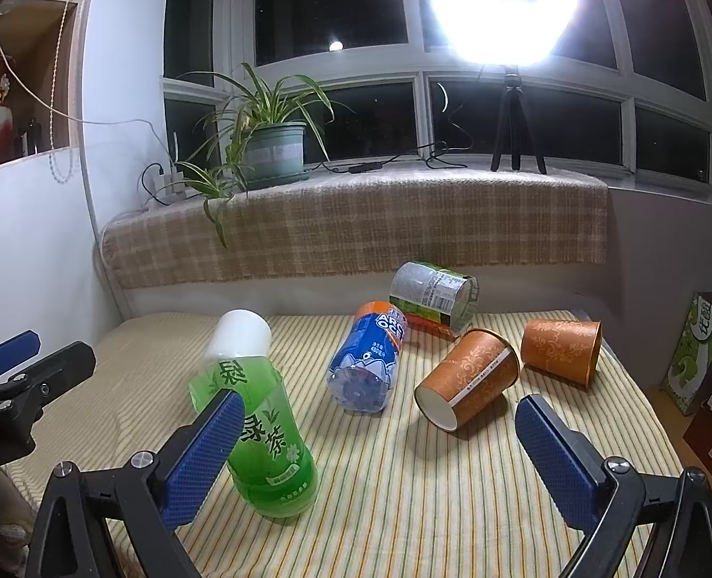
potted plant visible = Yes
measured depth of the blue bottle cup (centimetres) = 29
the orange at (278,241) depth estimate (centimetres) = Not in view
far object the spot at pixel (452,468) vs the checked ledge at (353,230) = checked ledge at (353,230)
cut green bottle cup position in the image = (263,432)
